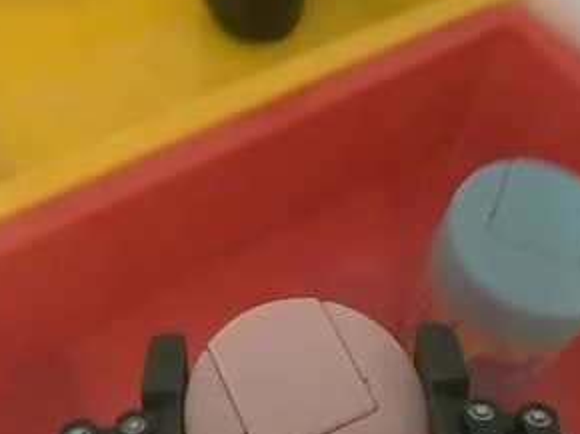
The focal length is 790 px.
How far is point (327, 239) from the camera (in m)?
0.291
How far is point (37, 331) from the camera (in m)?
0.242
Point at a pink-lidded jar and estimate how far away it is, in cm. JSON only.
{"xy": [295, 413], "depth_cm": 15.6}
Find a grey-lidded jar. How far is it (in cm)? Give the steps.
Location: (529, 261)
Edges: (450, 206), (578, 334)
Size in pixels = √((578 − 450)² + (334 − 206)²) = 181 px
True size ≈ 4.6 cm
Depth = focal length × true size ÷ size in pixels = 790 × 4.6 ÷ 181 = 20.1 cm
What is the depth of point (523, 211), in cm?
20.8
